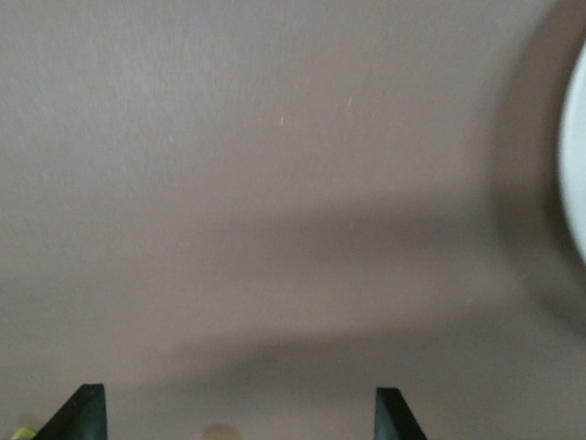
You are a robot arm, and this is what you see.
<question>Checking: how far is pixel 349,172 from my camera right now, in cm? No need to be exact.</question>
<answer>21 cm, roughly.</answer>
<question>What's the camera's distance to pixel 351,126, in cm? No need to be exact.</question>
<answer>Somewhere near 21 cm.</answer>
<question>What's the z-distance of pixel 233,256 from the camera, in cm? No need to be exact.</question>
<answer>Looks like 22 cm.</answer>
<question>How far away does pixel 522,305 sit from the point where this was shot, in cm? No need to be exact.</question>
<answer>22 cm or so.</answer>
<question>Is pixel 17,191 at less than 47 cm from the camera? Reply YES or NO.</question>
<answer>YES.</answer>
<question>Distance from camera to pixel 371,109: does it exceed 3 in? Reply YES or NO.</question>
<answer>YES.</answer>
